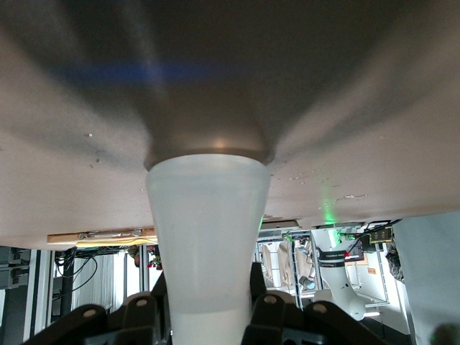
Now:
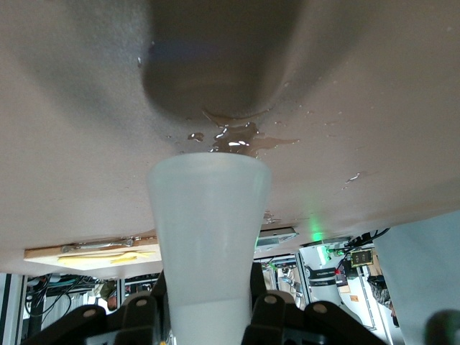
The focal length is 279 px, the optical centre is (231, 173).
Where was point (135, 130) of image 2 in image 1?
[109, 187]
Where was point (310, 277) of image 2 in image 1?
[320, 257]
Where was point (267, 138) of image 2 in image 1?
hidden
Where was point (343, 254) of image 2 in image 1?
[354, 238]
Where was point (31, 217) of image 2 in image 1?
[43, 223]
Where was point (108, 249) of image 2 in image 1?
[118, 237]
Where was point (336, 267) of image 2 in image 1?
[347, 250]
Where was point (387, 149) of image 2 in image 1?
[368, 184]
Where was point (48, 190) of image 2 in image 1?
[50, 213]
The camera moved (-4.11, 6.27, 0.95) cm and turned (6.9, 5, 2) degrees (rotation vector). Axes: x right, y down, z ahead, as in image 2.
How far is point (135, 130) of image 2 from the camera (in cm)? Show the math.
Match in image 1: (109, 187)
Lens distortion: small
With the camera's turn undone = (109, 187) rotated by (-6.9, -5, -2) degrees = (78, 227)
Parallax in y = 227 - 130 = 97 px
Pixels from centre = 227 - 173 = 54 px
Depth = (focal length * move down - pixels from centre * move ahead) / parallax = (279 * 6.27 - 54 * 0.95) / 97 = (1749.33 - 51.3) / 97 = 1698.03 / 97 = 17.5 cm
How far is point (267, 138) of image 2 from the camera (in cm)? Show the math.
Match in image 1: hidden, so can't triangulate
Estimated depth ~ 20.9 cm
